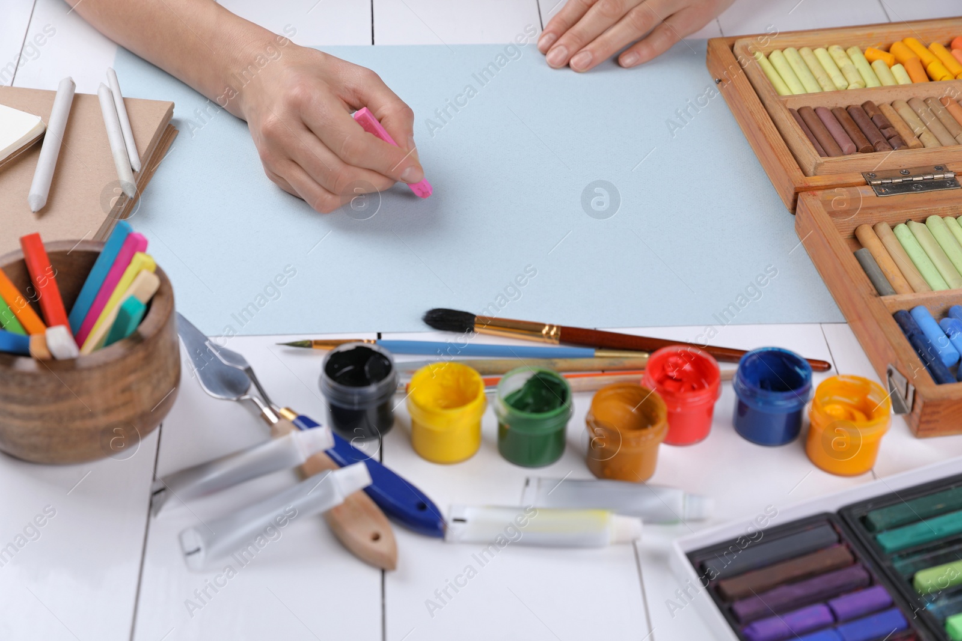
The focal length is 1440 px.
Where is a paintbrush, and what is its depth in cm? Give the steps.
Pixel: (573, 336)
Opposite edges: (423, 319), (830, 365)
Size in the image = √((830 − 423)² + (365 − 319)²) = 410 px
Actual size ≈ 19.4 cm
Depth = focal length × actual size / size in the image = 1440 × 19.4 / 410 = 68.1 cm
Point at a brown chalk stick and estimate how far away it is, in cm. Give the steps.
Pixel: (786, 572)
Opposite edges: (719, 592), (851, 554)
Size in the image = √((851 − 719)² + (592 − 554)²) = 137 px
Actual size ≈ 5.6 cm
Depth = focal length × actual size / size in the image = 1440 × 5.6 / 137 = 58.9 cm
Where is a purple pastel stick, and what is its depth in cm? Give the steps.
Pixel: (801, 593)
Opposite edges: (732, 611), (868, 573)
Size in the image = √((868 − 732)² + (611 − 573)²) = 141 px
Actual size ≈ 5.6 cm
Depth = focal length × actual size / size in the image = 1440 × 5.6 / 141 = 57.2 cm
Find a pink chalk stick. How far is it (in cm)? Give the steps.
Pixel: (112, 282)
Opposite edges: (77, 343), (139, 233)
Size in the image = √((139 − 77)² + (343 − 233)²) = 126 px
Actual size ≈ 5.1 cm
Depth = focal length × actual size / size in the image = 1440 × 5.1 / 126 = 58.3 cm
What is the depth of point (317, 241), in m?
0.745
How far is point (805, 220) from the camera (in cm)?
75.0
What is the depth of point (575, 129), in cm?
83.0
